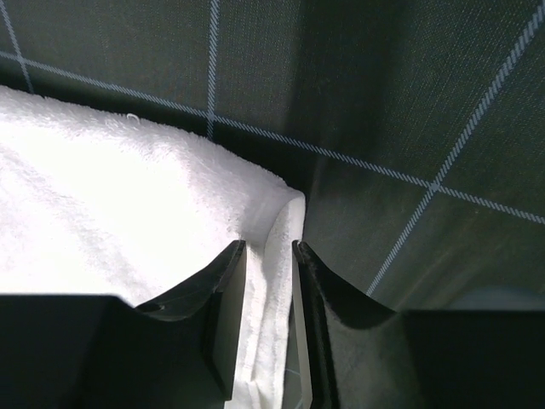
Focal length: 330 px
Any idea how far the spot at (349, 184) is from the spot at (496, 171)? Report lengths in m. Answer in JSON.
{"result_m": 0.058}
Estimate the camera's range to the spot at (526, 280). Report lengths in m. Answer in JSON.
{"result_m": 0.156}
Find the real distance, not the image one, between the spot at (526, 280) and the spot at (223, 154). Report lengths in m. Answer in JSON.
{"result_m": 0.154}
Out of the spot at (332, 250) and the spot at (496, 171), which is closer in? Answer in JSON.
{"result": "spot at (496, 171)"}
More than 0.083 m between the camera and the spot at (349, 184)? Answer in JSON.
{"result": true}
